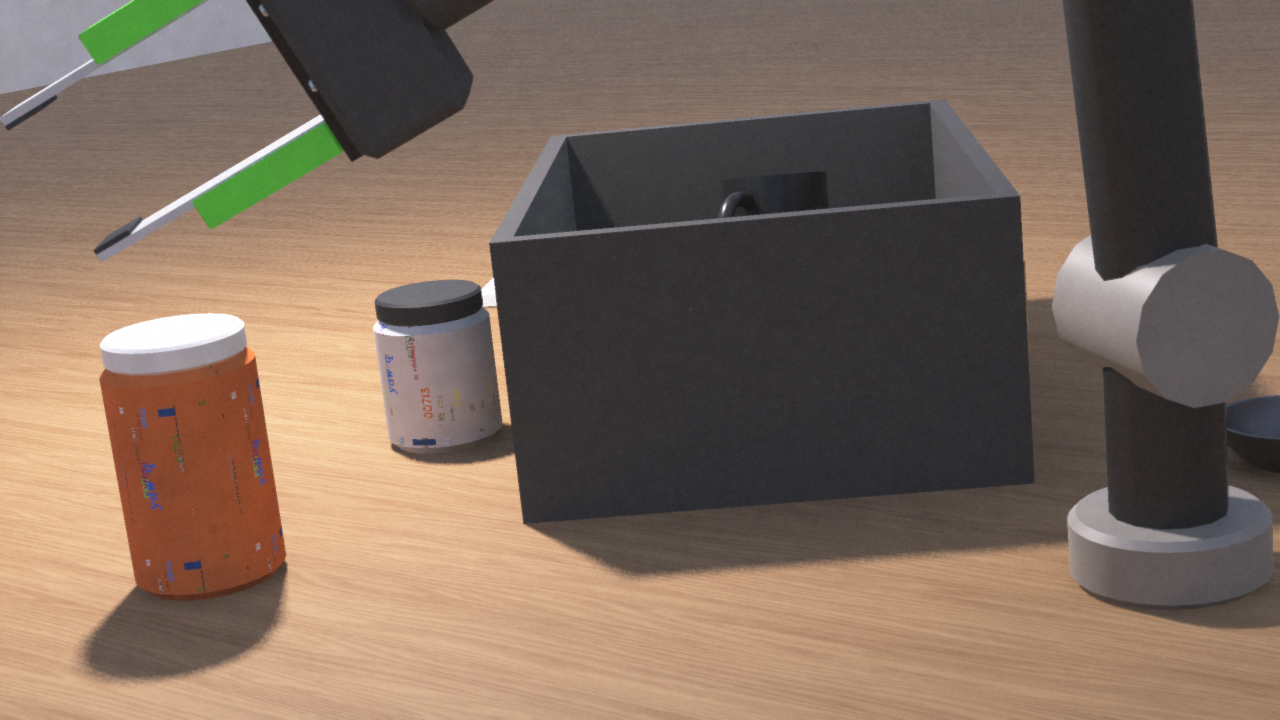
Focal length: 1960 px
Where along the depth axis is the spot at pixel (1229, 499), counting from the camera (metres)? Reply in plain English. The distance between the lens and the spot at pixel (1229, 499) is 0.98m.
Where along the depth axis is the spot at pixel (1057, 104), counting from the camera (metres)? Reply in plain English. The distance between the lens and the spot at pixel (1057, 104) is 2.51m.
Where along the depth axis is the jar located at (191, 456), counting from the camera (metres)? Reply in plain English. The distance between the lens and the jar located at (191, 456) is 1.06m.
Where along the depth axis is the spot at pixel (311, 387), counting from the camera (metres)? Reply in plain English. The distance between the lens and the spot at pixel (311, 387) is 1.51m.
